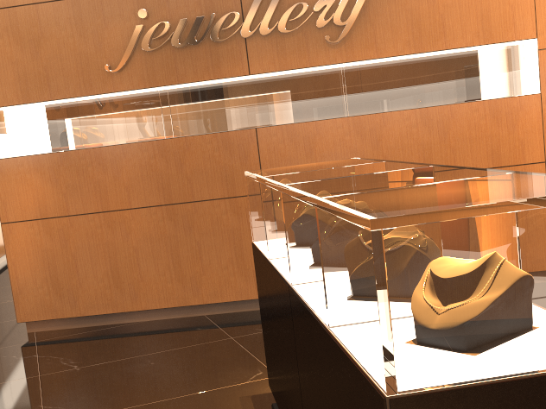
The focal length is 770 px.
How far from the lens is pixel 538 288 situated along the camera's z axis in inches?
63.5

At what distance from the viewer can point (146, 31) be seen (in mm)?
5908

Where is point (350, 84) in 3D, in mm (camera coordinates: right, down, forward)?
(585, -912, 5881)

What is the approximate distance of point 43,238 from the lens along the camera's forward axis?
6.12 metres

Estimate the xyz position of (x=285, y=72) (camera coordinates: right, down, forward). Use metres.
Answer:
(0.09, -1.01, 5.90)

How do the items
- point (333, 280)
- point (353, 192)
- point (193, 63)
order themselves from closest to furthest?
point (333, 280), point (353, 192), point (193, 63)

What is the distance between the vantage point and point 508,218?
159 centimetres

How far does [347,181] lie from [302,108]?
342cm

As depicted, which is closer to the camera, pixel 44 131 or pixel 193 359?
pixel 193 359

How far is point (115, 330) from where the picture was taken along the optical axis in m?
6.01

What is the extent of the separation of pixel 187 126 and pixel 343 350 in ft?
13.8

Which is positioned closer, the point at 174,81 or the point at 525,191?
the point at 525,191

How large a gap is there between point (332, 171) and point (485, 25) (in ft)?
10.3

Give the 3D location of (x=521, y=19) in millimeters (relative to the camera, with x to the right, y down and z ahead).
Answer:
(1827, -1361, 5774)

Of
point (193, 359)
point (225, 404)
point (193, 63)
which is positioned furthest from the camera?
point (193, 63)

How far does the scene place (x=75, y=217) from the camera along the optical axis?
20.0 ft

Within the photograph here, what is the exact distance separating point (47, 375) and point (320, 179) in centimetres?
300

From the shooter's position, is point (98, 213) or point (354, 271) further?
point (98, 213)

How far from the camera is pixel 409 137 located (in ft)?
19.4

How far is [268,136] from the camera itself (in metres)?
5.95

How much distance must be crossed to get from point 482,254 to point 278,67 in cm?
447

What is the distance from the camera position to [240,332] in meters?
5.51

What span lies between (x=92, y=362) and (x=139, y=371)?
1.64 ft
